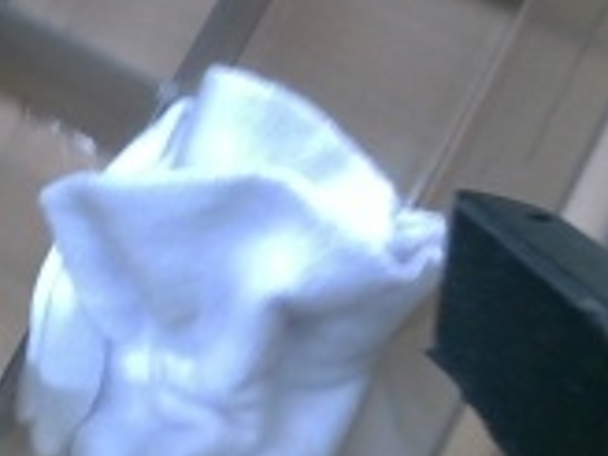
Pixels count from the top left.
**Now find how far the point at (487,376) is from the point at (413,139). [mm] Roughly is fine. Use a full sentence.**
A straight line from the point at (413,139) to the point at (487,376) would be 111 mm long.

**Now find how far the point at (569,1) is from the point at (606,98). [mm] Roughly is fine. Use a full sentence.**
A straight line from the point at (606,98) to the point at (569,1) would be 53 mm long.

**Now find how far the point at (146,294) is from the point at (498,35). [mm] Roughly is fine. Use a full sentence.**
A straight line from the point at (498,35) to the point at (146,294) would be 117 mm long.

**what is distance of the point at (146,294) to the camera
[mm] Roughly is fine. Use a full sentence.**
The point at (146,294) appears at a camera distance of 124 mm.

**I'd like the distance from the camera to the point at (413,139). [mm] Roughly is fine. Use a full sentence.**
The point at (413,139) appears at a camera distance of 196 mm.

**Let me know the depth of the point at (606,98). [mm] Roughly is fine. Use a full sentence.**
The point at (606,98) lies at roughly 124 mm from the camera.

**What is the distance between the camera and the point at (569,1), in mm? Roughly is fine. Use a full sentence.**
The point at (569,1) is at a depth of 169 mm.

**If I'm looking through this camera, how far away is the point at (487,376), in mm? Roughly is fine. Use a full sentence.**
In camera coordinates, the point at (487,376) has a depth of 91 mm.

